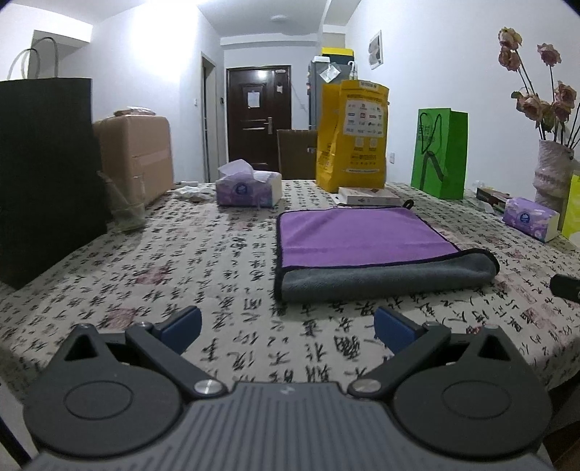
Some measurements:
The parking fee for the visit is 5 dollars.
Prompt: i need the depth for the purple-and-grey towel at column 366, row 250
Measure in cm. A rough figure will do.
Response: 37

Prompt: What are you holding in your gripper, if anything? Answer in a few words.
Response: Nothing, the gripper is empty.

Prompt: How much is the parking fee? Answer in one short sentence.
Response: The parking fee is 5 dollars.

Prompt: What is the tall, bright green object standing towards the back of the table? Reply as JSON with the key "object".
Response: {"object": "bag"}

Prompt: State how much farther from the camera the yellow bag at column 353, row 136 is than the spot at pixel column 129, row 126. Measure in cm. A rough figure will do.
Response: 17

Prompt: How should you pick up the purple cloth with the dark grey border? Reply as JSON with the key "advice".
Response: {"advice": "Pinch an edge or corner of the cloth gently between your fingers and lift slowly so it does not snag or drag other things along."}

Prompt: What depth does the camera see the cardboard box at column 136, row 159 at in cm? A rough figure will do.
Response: 50

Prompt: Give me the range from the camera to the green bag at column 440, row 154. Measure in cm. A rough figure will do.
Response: 65

